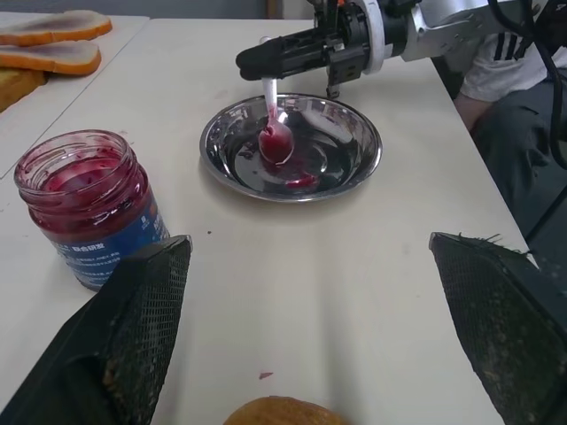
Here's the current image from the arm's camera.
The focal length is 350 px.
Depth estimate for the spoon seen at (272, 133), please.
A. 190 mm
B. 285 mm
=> B.
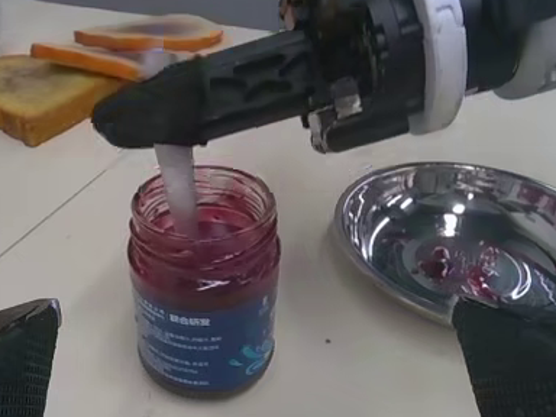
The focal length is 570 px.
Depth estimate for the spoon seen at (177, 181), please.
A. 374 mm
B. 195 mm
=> B.
